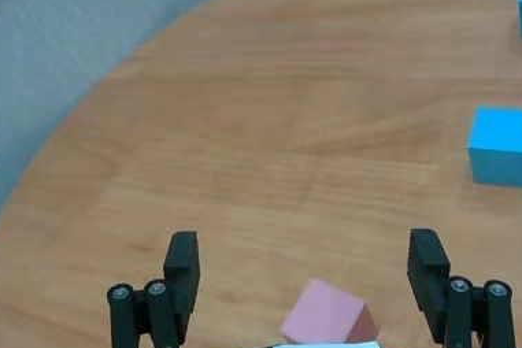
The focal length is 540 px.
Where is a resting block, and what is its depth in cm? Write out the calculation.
Location: (502, 145)
Edges: (502, 108), (502, 184)
Size in the image = 184 - 108 = 76 px
Actual size ~ 4.1 cm
Distance = focal length * actual size / size in the image = 540 * 4.1 / 76 = 29.1 cm
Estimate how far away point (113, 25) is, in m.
0.547
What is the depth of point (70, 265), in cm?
36.9
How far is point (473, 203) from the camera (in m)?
0.294
